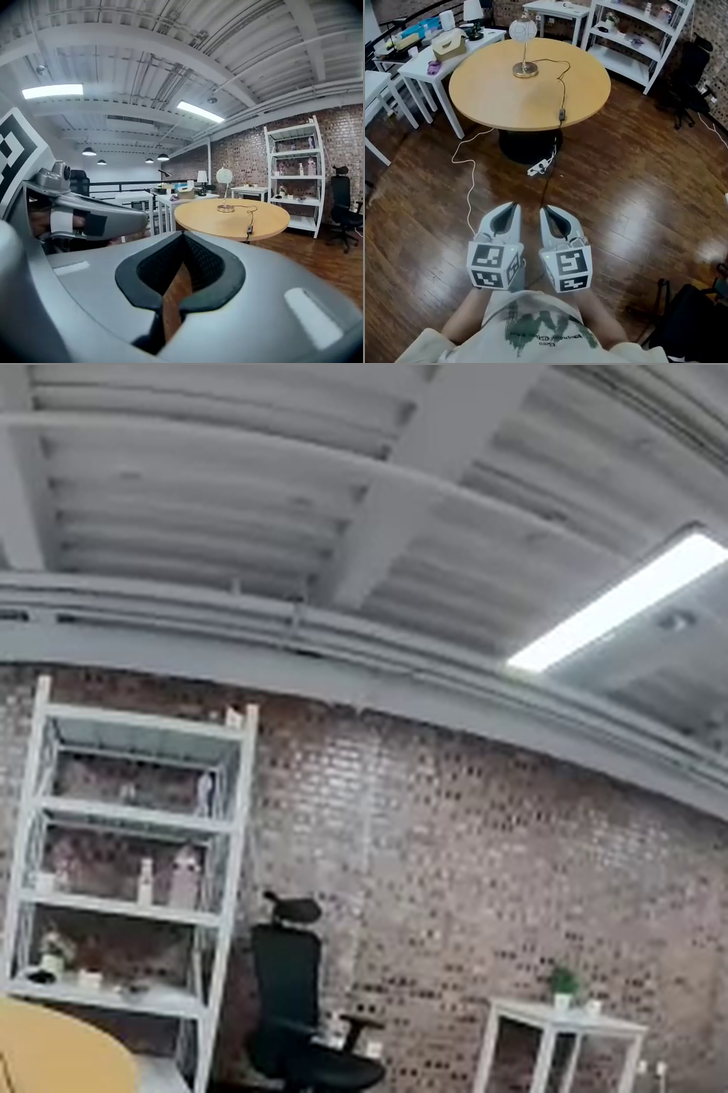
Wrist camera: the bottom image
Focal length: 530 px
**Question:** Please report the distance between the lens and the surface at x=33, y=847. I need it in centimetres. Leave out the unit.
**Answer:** 234.5

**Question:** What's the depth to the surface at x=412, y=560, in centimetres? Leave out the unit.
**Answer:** 320.2

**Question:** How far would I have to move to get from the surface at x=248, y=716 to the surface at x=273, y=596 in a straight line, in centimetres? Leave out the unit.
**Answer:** 125.9

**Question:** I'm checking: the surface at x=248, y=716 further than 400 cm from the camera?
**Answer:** no

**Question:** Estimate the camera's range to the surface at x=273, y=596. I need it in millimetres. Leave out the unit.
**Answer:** 3494

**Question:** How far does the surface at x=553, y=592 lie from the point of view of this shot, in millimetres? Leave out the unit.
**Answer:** 3405

